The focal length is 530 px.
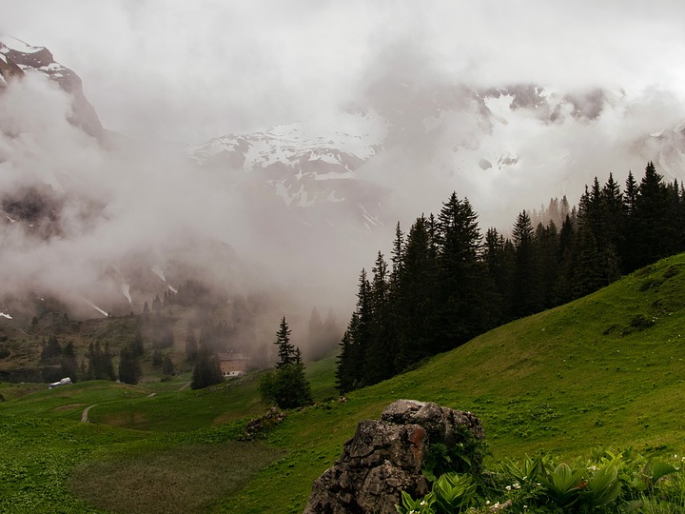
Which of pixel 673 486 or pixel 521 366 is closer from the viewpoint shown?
pixel 673 486

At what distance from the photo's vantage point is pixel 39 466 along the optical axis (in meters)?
40.3

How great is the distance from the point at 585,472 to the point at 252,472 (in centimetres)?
3134

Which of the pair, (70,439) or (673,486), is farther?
(70,439)

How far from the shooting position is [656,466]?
29.4ft

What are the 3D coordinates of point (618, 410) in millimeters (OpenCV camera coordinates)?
(15645, 8688, 28341)

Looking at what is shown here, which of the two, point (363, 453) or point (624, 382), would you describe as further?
point (624, 382)

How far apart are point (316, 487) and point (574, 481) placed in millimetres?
6342

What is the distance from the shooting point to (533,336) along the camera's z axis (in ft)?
163

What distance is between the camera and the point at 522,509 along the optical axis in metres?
8.39

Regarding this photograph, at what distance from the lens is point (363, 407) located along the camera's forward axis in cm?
4599

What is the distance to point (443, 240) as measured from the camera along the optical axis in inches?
2902

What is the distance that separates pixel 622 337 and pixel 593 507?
130ft

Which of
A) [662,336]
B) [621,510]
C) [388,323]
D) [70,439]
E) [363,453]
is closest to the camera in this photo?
[621,510]

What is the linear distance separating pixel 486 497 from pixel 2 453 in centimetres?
4545

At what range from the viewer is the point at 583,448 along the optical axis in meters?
22.2

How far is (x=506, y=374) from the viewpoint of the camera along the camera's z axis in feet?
144

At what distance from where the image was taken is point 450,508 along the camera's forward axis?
9636 mm

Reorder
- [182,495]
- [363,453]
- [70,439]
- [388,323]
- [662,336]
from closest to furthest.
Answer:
[363,453] → [182,495] → [662,336] → [70,439] → [388,323]

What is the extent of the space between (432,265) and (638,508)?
70858 millimetres

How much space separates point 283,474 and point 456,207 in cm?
5083

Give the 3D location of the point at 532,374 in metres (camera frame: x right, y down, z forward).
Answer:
(15.53, 9.54, 41.68)

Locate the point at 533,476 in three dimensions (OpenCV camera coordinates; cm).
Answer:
(338, 385, 907)
